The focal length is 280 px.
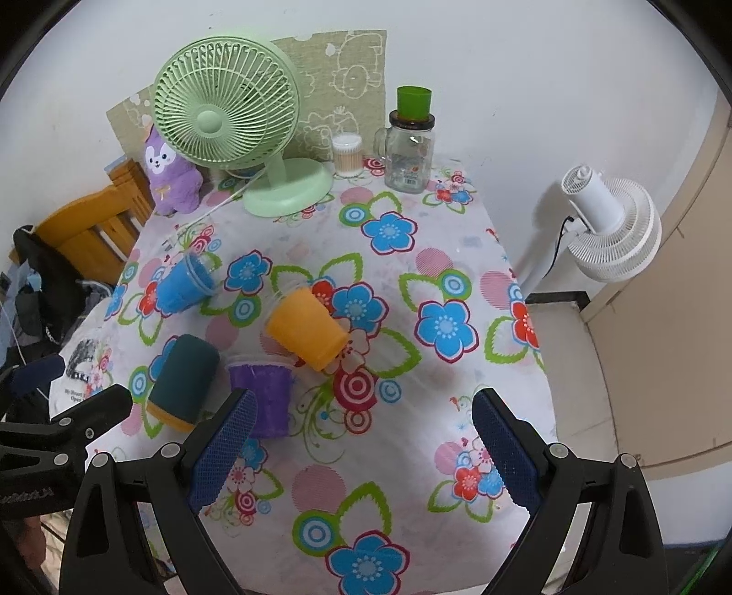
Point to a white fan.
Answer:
(609, 224)

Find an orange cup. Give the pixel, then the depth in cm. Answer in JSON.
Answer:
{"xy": [307, 327], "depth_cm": 28.2}

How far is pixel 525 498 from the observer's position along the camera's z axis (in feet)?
0.20

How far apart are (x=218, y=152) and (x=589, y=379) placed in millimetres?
1497

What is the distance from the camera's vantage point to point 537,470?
0.199 feet

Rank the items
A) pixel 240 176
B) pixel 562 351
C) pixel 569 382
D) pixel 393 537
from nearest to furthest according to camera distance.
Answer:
1. pixel 393 537
2. pixel 240 176
3. pixel 569 382
4. pixel 562 351

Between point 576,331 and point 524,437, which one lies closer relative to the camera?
point 524,437

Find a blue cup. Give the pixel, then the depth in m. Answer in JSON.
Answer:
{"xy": [183, 286], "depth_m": 0.319}

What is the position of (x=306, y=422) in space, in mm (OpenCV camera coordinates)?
(-62, 118, 287)

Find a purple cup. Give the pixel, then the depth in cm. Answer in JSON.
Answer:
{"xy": [263, 394], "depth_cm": 24.4}

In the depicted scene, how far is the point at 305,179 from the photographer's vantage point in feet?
1.52

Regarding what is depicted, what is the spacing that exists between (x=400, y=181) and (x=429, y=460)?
419mm

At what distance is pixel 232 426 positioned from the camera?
0.09m

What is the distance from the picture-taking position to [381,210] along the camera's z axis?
0.44m

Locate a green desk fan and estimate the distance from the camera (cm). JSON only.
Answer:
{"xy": [229, 119], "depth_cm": 24.9}

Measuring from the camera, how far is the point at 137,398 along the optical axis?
29.5 cm

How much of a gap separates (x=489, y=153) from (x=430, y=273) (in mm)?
393

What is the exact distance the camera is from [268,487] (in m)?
0.25

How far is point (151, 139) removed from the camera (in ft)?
1.17

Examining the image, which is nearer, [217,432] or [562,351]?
[217,432]

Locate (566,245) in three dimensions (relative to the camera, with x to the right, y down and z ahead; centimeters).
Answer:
(50.6, -17.0, 55.8)

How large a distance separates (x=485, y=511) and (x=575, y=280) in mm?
1194
